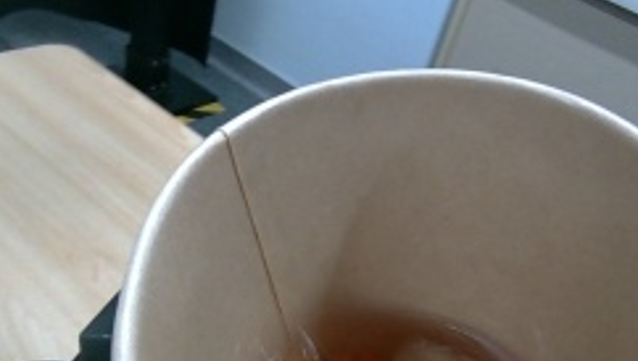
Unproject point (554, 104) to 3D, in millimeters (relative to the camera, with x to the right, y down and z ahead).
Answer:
(37, -12, 89)

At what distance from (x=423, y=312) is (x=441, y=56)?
4.808 feet

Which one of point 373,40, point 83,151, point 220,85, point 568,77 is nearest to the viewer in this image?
point 83,151

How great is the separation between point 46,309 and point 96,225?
0.087 m

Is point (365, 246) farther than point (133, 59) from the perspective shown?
No

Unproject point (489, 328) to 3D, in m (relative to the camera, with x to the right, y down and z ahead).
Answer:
(0.039, 0.034, 0.126)

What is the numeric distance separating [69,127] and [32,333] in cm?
23.5

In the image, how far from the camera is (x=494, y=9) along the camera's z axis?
1.400 metres

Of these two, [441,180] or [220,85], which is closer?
[441,180]

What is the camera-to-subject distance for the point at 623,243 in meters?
0.086

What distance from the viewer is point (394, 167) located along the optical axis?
0.109m

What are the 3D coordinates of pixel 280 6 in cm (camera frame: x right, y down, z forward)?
(-11.0, -51.8, 177.8)

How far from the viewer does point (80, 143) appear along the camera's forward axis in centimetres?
52.7

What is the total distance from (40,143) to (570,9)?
1.161m

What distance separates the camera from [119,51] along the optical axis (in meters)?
1.787

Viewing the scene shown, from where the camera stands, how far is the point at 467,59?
149.1cm

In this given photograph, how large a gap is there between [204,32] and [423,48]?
2.082ft

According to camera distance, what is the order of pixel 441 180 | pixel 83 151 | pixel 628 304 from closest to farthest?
1. pixel 628 304
2. pixel 441 180
3. pixel 83 151

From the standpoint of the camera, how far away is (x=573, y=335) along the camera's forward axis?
101mm

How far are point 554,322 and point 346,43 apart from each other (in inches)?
63.96

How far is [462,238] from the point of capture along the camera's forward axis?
11.7cm

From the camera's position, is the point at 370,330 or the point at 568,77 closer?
the point at 370,330

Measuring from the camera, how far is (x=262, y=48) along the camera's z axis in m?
1.886
